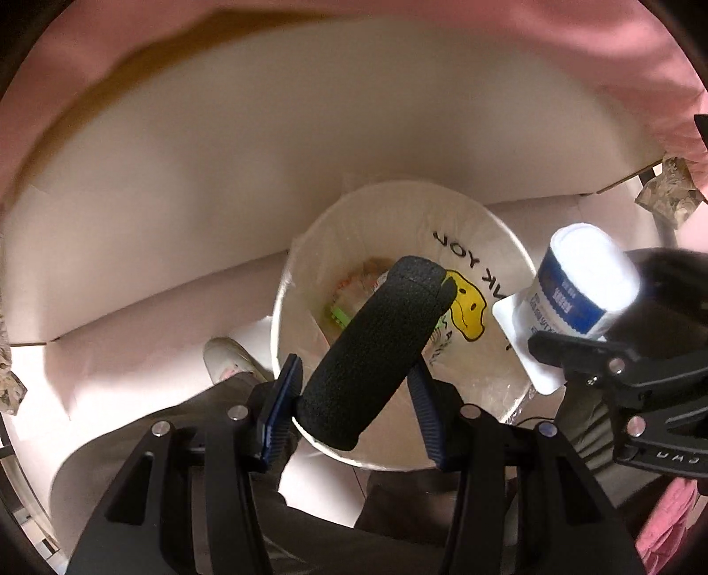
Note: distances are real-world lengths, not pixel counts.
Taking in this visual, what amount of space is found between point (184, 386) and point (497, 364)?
0.54 m

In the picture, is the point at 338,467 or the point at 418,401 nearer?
the point at 418,401

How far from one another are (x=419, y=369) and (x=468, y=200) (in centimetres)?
17.6

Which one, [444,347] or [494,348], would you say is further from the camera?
[444,347]

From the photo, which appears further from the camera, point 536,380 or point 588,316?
point 536,380

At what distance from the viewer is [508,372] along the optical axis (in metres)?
0.24

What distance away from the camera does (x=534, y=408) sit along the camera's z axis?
46.5 cm

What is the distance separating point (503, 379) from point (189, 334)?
0.52 metres

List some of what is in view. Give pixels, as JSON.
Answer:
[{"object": "pink bedding", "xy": [575, 53]}]

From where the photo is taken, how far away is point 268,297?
1.543 ft

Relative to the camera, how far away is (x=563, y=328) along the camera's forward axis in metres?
0.09

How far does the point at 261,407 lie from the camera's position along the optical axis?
3.10 inches

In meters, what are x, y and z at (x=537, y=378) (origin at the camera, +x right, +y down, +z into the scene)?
(0.094, 0.044, 0.114)

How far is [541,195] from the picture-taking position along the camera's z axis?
45.8 centimetres

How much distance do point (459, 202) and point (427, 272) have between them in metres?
0.15

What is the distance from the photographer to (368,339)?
3.96 inches

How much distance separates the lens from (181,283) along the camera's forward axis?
40.5cm

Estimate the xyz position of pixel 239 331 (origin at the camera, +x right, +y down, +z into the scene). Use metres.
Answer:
(-0.216, 0.070, 0.464)
